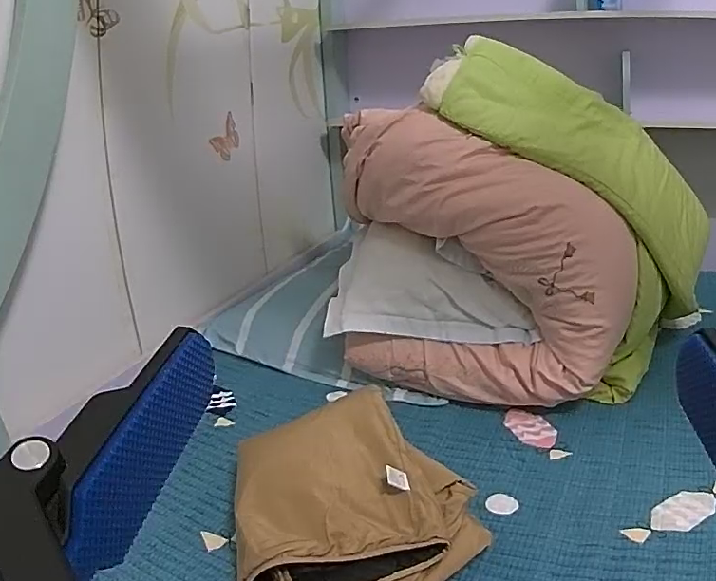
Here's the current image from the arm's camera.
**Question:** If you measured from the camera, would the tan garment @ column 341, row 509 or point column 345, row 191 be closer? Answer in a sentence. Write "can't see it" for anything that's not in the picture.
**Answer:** Of point column 345, row 191 and the tan garment @ column 341, row 509, the one nearer the lens is the tan garment @ column 341, row 509.

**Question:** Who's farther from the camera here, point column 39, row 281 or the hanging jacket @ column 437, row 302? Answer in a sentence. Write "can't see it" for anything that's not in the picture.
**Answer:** can't see it

